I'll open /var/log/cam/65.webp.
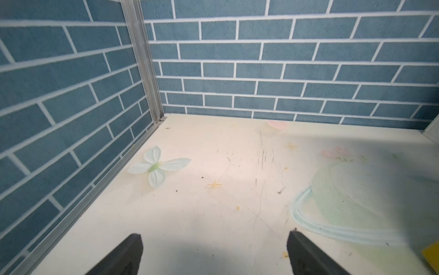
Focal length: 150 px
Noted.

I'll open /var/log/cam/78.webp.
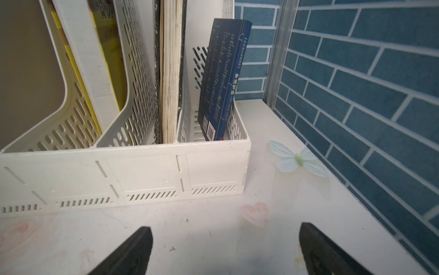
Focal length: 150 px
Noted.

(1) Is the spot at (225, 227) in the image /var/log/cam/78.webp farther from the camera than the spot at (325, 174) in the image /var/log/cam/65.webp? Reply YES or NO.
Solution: NO
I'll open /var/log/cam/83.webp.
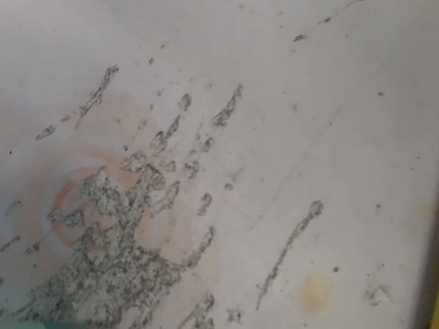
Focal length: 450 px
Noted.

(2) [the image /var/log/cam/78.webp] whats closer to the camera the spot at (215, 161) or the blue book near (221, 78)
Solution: the spot at (215, 161)
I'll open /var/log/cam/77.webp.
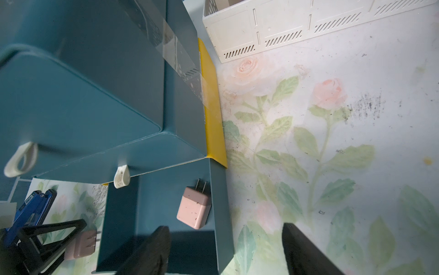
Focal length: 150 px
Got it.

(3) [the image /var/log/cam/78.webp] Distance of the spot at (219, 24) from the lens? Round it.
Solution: 24 centimeters
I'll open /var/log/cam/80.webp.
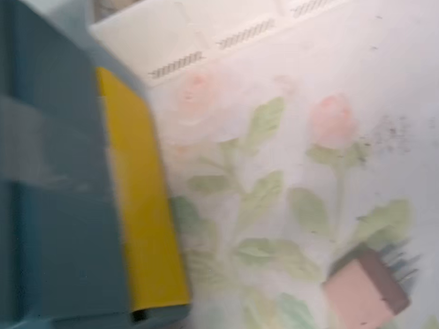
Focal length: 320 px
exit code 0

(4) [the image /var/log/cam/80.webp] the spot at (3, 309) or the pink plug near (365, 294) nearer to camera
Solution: the spot at (3, 309)
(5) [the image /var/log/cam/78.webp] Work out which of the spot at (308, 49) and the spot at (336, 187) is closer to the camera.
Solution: the spot at (336, 187)
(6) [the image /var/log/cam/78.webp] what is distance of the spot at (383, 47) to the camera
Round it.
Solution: 23 centimeters
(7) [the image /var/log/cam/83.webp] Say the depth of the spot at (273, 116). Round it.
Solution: 17 centimeters
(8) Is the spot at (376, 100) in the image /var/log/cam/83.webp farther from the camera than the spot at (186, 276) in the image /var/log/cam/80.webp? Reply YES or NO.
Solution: NO
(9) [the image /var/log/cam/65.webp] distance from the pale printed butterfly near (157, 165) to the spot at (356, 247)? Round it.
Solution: 32 centimeters
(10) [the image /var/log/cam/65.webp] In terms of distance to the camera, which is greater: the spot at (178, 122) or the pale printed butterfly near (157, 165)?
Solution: the spot at (178, 122)
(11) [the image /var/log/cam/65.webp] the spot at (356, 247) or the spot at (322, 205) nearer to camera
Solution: the spot at (356, 247)
